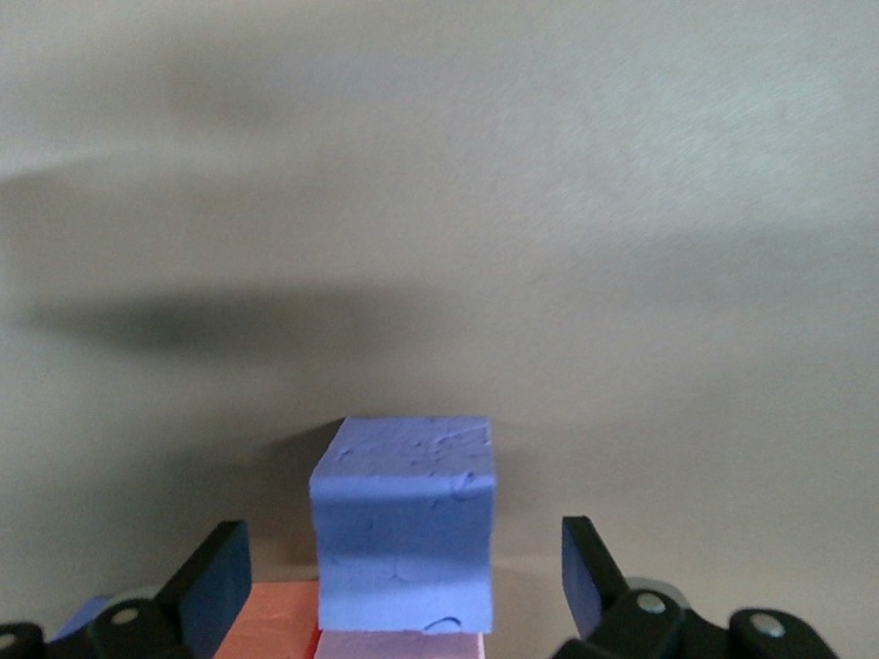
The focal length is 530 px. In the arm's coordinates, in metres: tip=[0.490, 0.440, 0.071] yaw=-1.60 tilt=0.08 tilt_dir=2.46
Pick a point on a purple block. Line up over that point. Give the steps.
Purple block: pixel (401, 522)
Where the gripper would land: (409, 512)
Gap right in the image ≈ -0.002 m
Gap up in the image ≈ -0.003 m
Image right, in the arm's axes = (cos(yaw), sin(yaw)) = (cos(-1.60), sin(-1.60)) = (-0.029, -1.000)
Image up, in the arm's axes = (-sin(yaw), cos(yaw)) = (1.000, -0.029)
Move = gap right · image right + gap up · image up = -0.002 · (-0.029, -1.000) + (-0.003) · (1.000, -0.029) = (-0.003, 0.002) m
Target = tip + move = (0.490, 0.440) + (-0.003, 0.002) = (0.487, 0.442) m
Length of the move = √((-0.003)² + 0.002²) = 0.004 m
Lined up already (within 0.02 m)? 0.004 < 0.02, so yes
